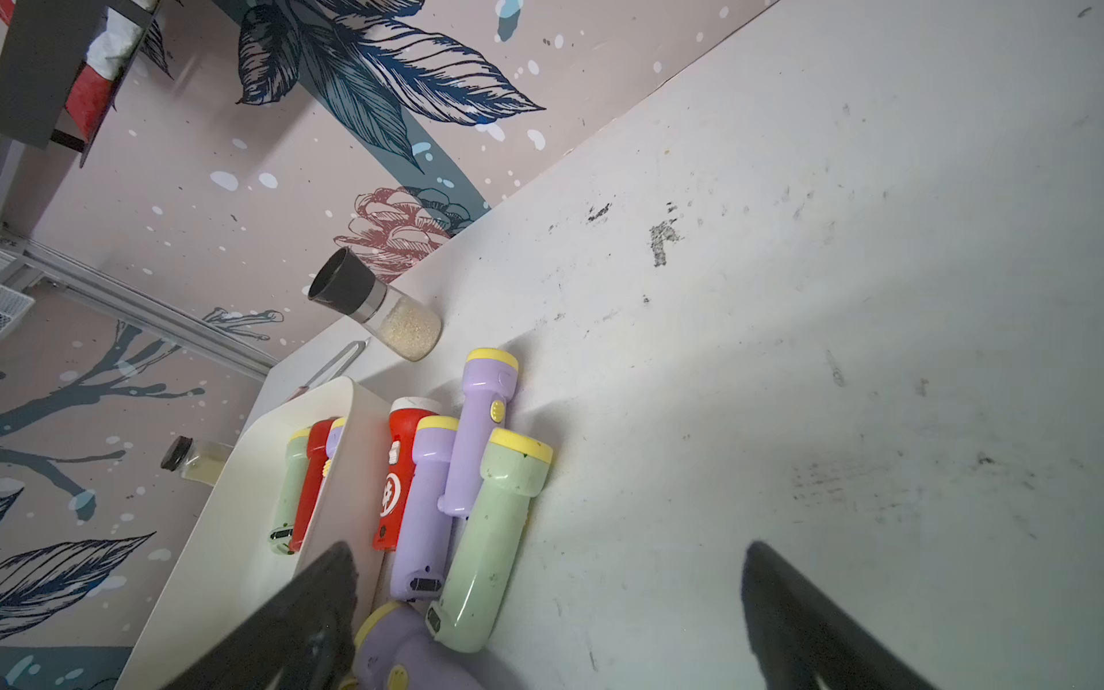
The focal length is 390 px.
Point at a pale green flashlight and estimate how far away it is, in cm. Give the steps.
Pixel: (462, 614)
Opposite edges: (463, 533), (516, 552)
Size in the image = √((516 - 463)² + (552 - 533)²) = 56 px
Actual size ≈ 3.5 cm
Distance = focal length · actual size / size in the image = 390 · 3.5 / 56 = 24.4 cm
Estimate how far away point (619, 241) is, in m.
0.353
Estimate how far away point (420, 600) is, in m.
0.274
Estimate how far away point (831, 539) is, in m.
0.173
